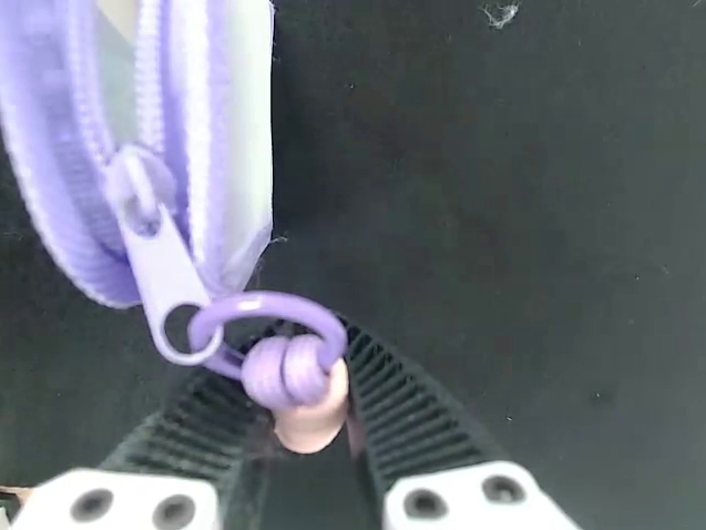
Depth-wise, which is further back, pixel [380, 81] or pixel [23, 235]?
pixel [380, 81]
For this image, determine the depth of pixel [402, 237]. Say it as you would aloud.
thirty centimetres
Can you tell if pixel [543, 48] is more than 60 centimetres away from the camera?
no
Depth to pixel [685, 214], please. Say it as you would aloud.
thirty-four centimetres
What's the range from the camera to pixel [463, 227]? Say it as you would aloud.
thirty-one centimetres
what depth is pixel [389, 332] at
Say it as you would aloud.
thirty centimetres
